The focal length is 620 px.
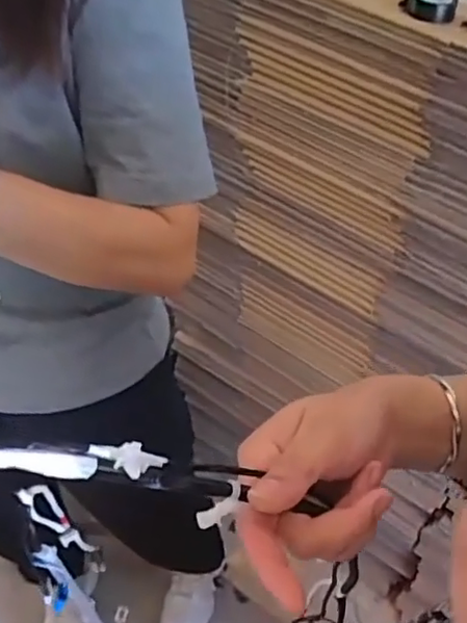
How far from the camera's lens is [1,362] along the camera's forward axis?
66.7 cm

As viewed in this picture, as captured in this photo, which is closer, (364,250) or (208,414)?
(364,250)

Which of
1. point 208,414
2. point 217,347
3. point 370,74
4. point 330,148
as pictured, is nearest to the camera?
point 370,74

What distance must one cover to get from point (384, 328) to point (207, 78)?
0.43 m

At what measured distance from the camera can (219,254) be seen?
1.12m

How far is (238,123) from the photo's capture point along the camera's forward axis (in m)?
0.94

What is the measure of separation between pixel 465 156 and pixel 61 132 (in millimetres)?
436

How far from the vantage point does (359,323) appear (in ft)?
3.21

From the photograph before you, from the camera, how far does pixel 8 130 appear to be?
0.53 meters

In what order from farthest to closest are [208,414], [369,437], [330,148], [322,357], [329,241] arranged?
[208,414] → [322,357] → [329,241] → [330,148] → [369,437]

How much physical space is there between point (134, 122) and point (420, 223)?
0.41 meters

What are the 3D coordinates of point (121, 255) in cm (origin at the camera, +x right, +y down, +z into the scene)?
(-8.9, -4.3, 53.9)

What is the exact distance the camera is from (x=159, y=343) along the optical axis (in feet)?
2.40

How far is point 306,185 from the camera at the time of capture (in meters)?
0.91

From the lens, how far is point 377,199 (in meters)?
0.83

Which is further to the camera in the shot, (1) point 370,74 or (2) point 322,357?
(2) point 322,357

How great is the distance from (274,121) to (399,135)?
0.660ft

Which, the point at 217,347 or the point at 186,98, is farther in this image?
the point at 217,347

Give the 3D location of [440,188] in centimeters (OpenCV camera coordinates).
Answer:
(25.5, -14.8, 75.2)

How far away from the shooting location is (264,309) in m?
1.11

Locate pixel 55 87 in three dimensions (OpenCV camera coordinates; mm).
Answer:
(-127, -162, 516)

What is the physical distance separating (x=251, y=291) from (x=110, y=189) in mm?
591

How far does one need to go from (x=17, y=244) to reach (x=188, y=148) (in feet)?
0.53
